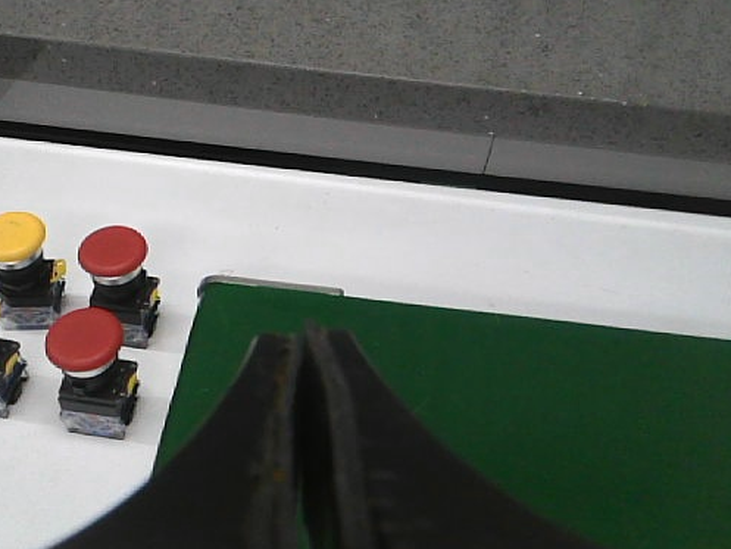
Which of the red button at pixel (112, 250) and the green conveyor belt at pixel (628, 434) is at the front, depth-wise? green conveyor belt
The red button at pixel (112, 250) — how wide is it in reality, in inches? 1.5
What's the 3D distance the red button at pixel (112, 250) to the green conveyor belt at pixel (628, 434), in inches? 10.9
